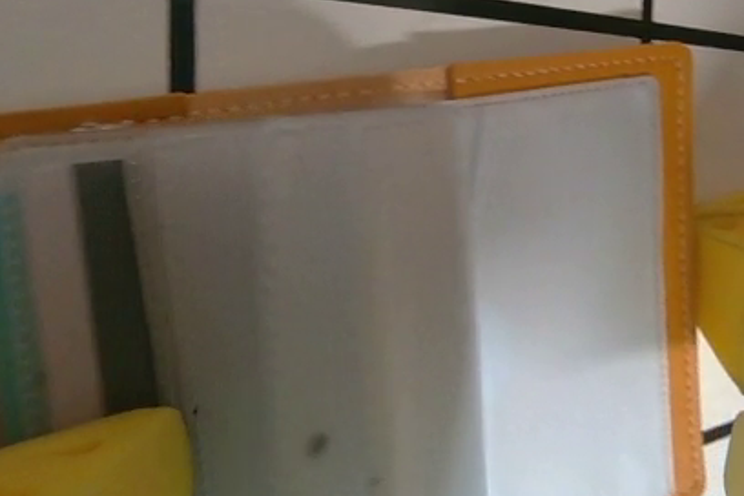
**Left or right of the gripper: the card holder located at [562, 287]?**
right

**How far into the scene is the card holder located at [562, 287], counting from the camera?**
approximately 13.8 cm

